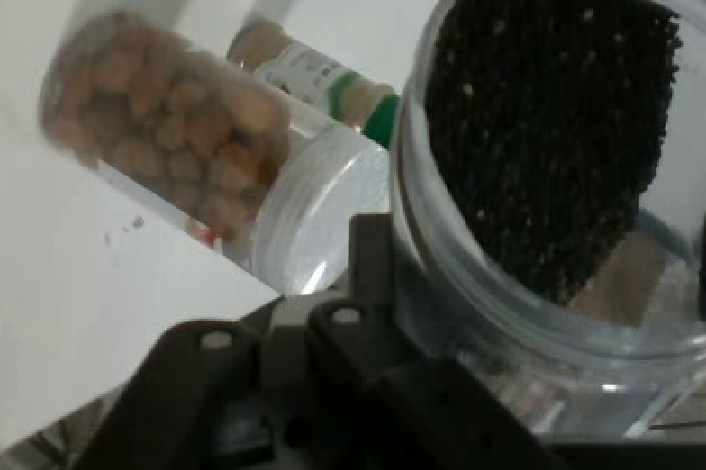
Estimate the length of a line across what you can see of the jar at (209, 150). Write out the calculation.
True size ≈ 6.0 cm
Edge pixels: (167, 219), (254, 80)
Apparent size = √((254 − 167)² + (219 − 80)²) = 164 px
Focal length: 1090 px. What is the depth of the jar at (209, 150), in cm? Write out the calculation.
Distance = focal length × true size / apparent size = 1090 × 6.0 / 164 = 39.9 cm
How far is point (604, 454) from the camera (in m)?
0.12
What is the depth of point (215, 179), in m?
0.38
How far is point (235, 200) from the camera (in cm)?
38.0
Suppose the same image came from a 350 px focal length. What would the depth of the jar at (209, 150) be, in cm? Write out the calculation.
Distance = focal length × true size / apparent size = 350 × 6.0 / 164 = 12.8 cm
